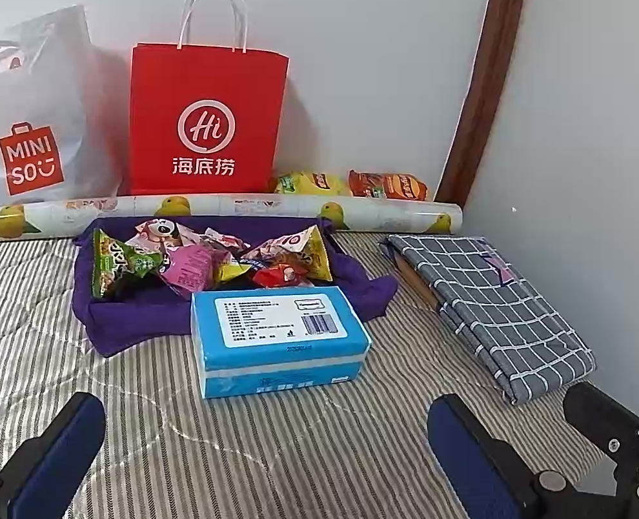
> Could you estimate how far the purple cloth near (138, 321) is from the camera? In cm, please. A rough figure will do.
36 cm
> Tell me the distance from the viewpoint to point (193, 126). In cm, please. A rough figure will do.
54 cm
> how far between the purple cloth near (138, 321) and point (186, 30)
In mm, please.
473 mm
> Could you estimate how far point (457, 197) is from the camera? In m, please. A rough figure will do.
0.91 m
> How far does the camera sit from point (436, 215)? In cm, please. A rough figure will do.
74 cm
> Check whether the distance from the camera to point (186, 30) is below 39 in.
yep
